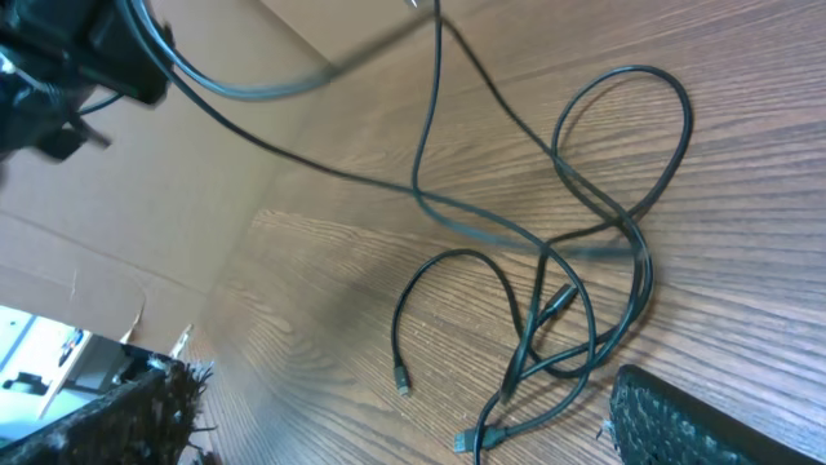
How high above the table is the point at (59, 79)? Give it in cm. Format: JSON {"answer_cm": 31.5}
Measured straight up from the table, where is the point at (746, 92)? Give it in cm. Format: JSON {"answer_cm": 0.0}
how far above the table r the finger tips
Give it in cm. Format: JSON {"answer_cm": 19.9}
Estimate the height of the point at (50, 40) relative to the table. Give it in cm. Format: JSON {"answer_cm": 32.1}
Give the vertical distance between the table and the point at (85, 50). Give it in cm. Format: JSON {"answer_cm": 30.8}
